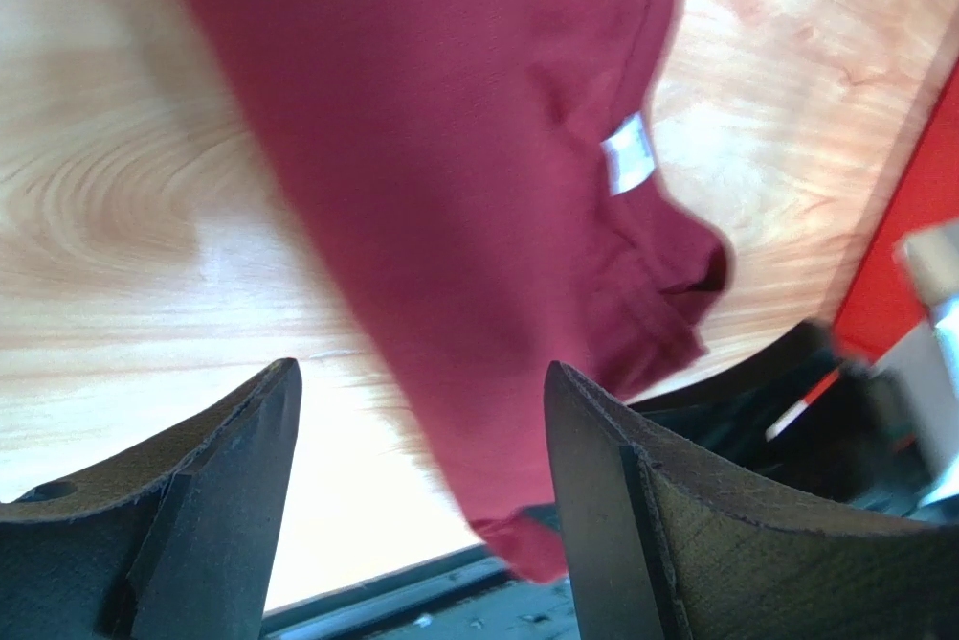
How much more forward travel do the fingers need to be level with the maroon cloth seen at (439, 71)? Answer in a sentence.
To be level with the maroon cloth seen at (439, 71), the gripper must still advance 3.4 inches.
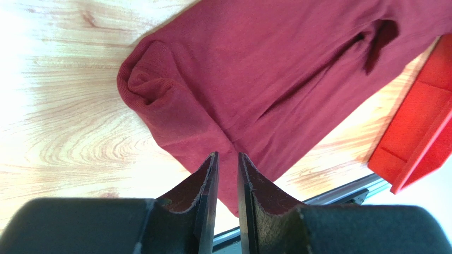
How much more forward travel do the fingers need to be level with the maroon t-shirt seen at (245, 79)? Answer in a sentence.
To be level with the maroon t-shirt seen at (245, 79), the gripper must still advance 3.5 inches.
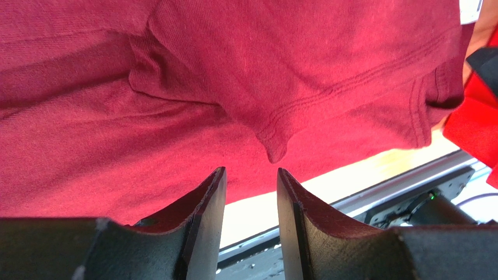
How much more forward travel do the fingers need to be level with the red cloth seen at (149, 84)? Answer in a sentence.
To be level with the red cloth seen at (149, 84), the gripper must still advance 0.8 inches.
